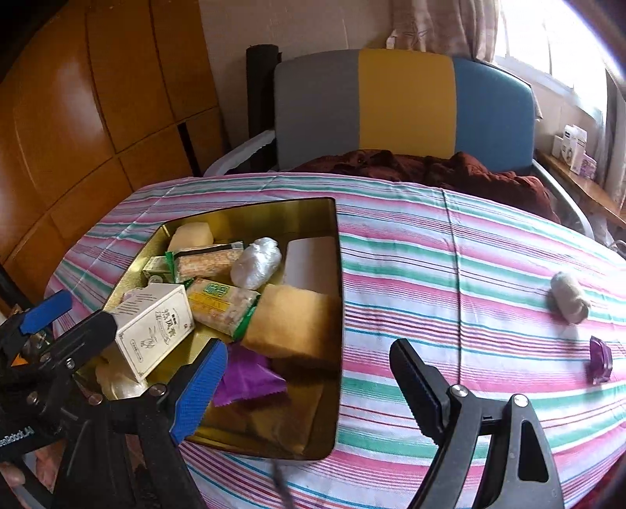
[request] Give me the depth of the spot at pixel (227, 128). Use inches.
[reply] 50.0 inches
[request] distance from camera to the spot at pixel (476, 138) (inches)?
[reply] 24.8 inches
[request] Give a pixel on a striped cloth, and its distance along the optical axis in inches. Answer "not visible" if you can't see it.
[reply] (450, 274), 9.9 inches
